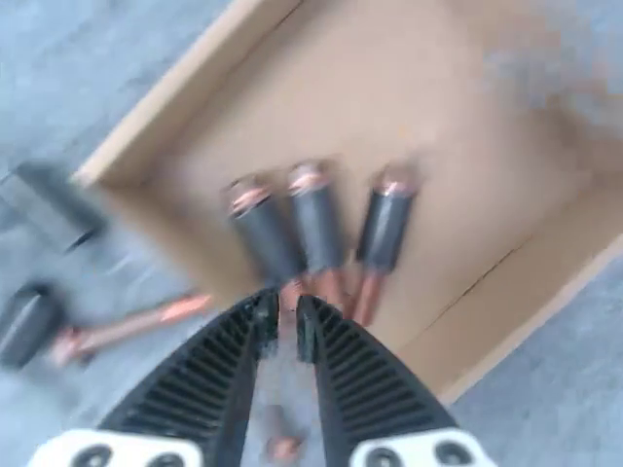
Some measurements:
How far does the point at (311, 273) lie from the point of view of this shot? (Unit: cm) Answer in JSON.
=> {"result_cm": 19}
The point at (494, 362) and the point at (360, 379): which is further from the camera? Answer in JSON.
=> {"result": "point at (494, 362)"}
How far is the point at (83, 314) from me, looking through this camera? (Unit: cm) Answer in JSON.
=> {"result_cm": 19}
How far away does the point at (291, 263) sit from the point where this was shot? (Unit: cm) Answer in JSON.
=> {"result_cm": 19}
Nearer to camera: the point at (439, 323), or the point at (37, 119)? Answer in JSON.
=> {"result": "point at (37, 119)"}
